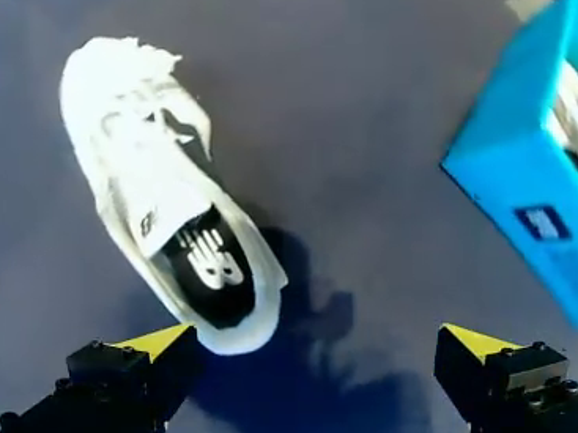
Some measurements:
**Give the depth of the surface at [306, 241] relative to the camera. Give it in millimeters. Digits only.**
294

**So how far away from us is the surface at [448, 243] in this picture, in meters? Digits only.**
0.315

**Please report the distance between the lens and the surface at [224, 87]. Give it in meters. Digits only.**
0.292

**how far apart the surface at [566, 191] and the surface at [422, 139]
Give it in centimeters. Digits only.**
15.8

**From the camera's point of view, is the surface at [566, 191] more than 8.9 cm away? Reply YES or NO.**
YES.

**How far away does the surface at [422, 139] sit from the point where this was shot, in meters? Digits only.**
0.318

